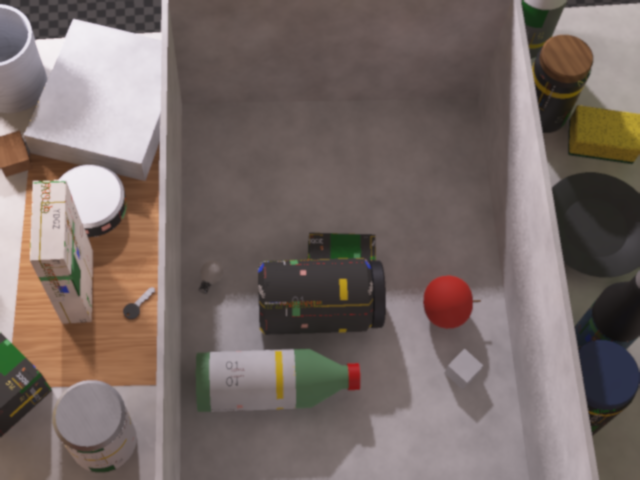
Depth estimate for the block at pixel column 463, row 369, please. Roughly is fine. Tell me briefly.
Somewhere near 46 inches.
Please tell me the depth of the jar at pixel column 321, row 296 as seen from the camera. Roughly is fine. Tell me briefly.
It's roughly 45 inches from the lens.
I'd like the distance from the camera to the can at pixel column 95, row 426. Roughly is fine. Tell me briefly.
41 inches, roughly.
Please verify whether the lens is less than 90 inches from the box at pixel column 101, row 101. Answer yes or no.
yes
